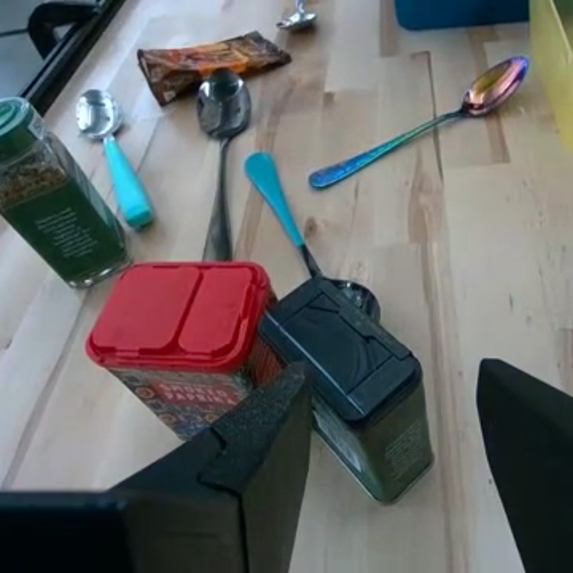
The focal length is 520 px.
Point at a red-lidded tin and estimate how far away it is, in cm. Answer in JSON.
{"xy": [175, 341], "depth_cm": 18.3}
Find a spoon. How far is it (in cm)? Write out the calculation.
Position in the image: (497, 81)
Endpoints: (324, 187), (527, 68)
Size in the image = sqrt((527 - 324)^2 + (187 - 68)^2) = 235 px
Actual size: about 16.4 cm
Distance = focal length * actual size / size in the image = 520 * 16.4 / 235 = 36.3 cm
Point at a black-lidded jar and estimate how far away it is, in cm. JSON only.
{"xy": [317, 331], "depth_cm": 17.4}
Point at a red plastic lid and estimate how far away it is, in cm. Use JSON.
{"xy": [182, 309], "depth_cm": 19.1}
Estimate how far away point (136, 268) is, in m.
0.209
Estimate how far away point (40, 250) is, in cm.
29.6
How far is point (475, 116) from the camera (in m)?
0.364
